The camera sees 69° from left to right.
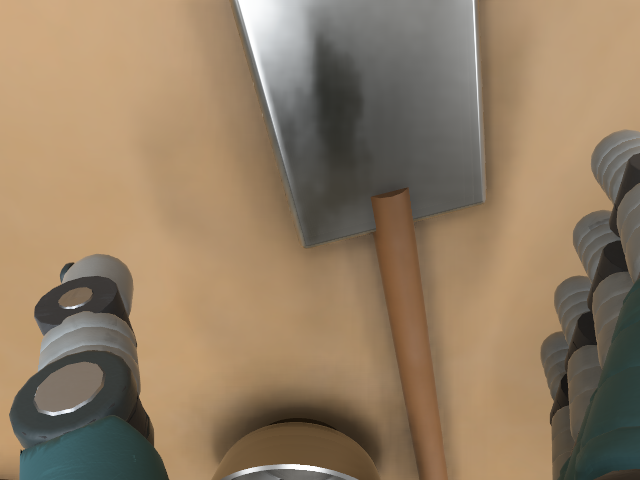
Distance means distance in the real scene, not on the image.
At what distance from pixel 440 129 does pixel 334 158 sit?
1.80 inches

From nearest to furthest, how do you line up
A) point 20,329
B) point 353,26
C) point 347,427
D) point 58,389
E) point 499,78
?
point 58,389 < point 353,26 < point 499,78 < point 20,329 < point 347,427

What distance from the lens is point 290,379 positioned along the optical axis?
29.4cm

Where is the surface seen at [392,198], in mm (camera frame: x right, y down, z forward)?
(31, -18, 203)

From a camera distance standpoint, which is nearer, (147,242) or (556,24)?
(556,24)

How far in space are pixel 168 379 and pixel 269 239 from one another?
0.419 ft

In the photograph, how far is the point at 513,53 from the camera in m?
0.189

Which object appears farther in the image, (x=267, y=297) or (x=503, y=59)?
(x=267, y=297)

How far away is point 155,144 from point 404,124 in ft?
0.369

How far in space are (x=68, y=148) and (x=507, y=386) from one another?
27.9 cm

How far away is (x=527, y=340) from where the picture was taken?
0.270m

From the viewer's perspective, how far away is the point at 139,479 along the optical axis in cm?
8.0

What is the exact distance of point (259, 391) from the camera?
300mm

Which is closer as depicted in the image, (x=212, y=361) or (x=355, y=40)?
(x=355, y=40)

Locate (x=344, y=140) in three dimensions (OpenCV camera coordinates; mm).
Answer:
(10, -41, 192)

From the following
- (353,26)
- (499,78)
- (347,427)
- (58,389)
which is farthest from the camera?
(347,427)

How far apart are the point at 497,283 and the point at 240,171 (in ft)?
0.479

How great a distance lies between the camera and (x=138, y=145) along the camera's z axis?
0.705 ft

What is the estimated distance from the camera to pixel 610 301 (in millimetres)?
101

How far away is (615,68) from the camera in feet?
0.624

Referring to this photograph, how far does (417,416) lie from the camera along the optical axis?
0.279 metres

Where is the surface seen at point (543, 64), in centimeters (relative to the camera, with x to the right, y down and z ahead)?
(9.1, -7.2, 19.0)

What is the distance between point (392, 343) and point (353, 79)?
0.157 m
